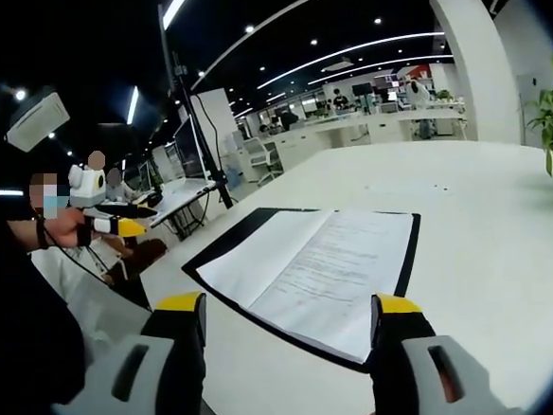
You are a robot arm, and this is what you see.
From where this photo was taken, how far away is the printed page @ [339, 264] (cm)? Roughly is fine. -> Roughly 30 cm.
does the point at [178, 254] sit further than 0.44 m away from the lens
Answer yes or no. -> yes
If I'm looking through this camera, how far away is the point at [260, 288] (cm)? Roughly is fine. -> It's about 31 cm away.
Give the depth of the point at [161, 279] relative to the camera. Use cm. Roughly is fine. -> Depth: 45 cm.
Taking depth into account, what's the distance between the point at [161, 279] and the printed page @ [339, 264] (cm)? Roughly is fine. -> Somewhere around 45 cm.
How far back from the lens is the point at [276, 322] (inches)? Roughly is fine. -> It's 9 in away.
